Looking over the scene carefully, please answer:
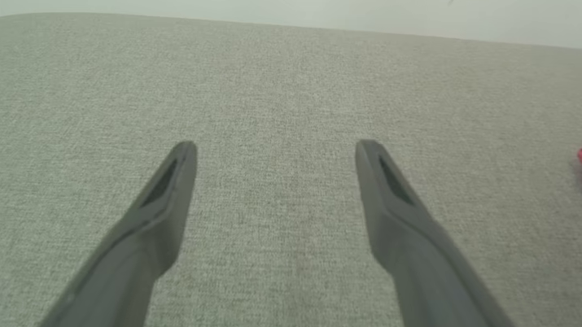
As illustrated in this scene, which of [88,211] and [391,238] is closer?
[391,238]

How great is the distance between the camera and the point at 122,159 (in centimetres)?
21.8

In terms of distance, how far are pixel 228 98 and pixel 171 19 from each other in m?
0.18

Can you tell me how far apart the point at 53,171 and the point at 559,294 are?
260 mm

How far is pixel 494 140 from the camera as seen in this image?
259mm

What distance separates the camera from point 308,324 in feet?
0.54

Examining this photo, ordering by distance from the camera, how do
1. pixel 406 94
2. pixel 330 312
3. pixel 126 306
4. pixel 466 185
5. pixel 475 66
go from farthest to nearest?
1. pixel 475 66
2. pixel 406 94
3. pixel 466 185
4. pixel 330 312
5. pixel 126 306

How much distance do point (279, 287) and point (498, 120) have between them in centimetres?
20.1

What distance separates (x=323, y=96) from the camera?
0.921 feet

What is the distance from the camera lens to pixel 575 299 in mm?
182

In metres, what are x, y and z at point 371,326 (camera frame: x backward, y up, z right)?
(-0.165, -0.066, 0.033)

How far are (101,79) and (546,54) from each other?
428 millimetres

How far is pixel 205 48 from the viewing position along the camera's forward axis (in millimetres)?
335

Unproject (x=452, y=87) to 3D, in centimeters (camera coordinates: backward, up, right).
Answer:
(-31.0, 6.0, 12.7)

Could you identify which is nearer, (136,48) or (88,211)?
(88,211)

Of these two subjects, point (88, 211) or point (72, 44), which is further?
point (72, 44)

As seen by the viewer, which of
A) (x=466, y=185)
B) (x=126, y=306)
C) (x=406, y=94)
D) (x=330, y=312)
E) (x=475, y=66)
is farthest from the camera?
(x=475, y=66)

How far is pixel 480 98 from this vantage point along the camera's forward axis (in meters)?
0.30

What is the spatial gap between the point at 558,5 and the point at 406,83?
1.432 ft

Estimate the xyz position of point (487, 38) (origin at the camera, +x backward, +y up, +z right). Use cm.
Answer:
(-60.1, 19.2, 30.1)

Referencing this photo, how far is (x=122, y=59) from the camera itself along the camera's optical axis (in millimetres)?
308

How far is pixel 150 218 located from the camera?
8.0cm

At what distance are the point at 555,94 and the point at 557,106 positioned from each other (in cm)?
2.3
